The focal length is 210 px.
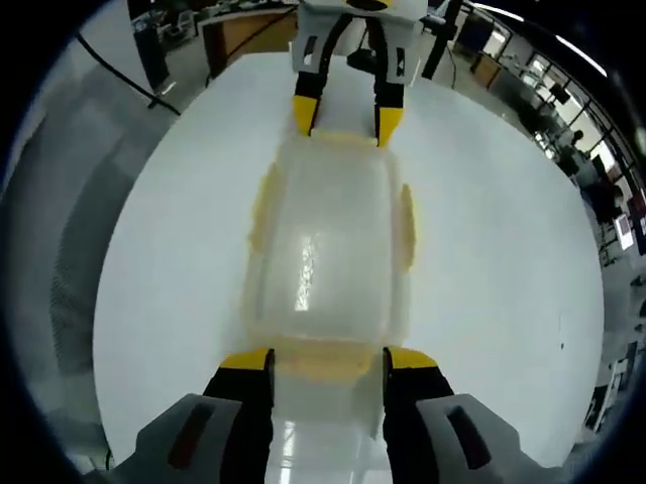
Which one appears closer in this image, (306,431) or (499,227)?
(306,431)

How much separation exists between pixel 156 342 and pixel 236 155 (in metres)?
0.175

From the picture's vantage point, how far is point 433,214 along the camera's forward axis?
174mm

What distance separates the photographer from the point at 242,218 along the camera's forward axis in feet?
0.503

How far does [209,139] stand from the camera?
179 mm

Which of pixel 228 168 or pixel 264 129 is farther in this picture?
pixel 264 129

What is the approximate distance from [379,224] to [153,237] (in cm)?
19.0

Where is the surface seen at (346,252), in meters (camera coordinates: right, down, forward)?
(0.014, 0.003, 0.152)

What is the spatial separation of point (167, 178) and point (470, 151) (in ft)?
1.205

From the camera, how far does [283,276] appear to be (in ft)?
0.461

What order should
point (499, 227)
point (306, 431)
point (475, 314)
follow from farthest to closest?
point (499, 227)
point (475, 314)
point (306, 431)

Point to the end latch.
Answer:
(326, 360)

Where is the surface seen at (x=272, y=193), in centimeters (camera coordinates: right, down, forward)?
(-4.3, -4.4, 16.2)

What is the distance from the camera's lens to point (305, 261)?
5.73 inches

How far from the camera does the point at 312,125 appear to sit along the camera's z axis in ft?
0.563

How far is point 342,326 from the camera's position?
13.4 cm

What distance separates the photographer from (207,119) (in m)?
0.192

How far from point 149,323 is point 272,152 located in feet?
0.594
